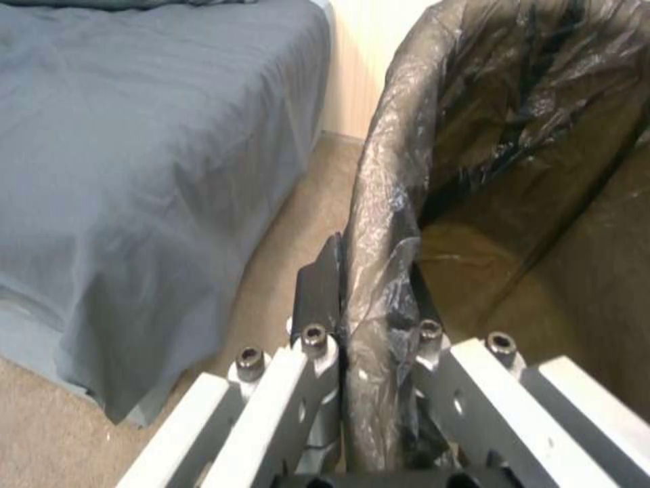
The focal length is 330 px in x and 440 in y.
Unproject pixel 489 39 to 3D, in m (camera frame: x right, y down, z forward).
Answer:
(0.071, -0.066, 0.139)

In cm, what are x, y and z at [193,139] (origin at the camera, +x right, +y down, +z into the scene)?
(-15.8, -9.7, 39.9)

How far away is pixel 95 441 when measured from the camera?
469mm

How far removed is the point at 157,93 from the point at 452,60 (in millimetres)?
426

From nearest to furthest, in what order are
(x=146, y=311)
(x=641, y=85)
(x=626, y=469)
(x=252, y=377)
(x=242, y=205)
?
1. (x=626, y=469)
2. (x=252, y=377)
3. (x=641, y=85)
4. (x=146, y=311)
5. (x=242, y=205)

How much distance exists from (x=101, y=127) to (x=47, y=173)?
0.258 ft

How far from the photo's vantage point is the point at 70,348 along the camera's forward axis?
28.7cm

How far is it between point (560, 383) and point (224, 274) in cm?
41.0

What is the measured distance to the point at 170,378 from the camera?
408mm

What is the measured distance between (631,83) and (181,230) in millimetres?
375

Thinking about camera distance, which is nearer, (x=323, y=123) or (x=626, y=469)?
(x=626, y=469)

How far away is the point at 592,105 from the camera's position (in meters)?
0.160

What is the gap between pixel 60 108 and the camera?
1.311 feet

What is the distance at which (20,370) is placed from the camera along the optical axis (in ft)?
1.724

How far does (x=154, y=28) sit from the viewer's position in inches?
23.95

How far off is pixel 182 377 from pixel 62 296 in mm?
286

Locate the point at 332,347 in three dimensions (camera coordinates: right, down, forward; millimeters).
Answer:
(3, 23, 98)

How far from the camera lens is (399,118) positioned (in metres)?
0.116

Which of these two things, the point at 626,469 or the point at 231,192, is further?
the point at 231,192

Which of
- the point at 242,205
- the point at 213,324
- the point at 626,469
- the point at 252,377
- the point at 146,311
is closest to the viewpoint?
the point at 626,469

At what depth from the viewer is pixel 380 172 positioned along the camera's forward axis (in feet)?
0.364

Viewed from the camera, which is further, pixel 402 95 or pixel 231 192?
pixel 231 192

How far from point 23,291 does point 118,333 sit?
0.083 m
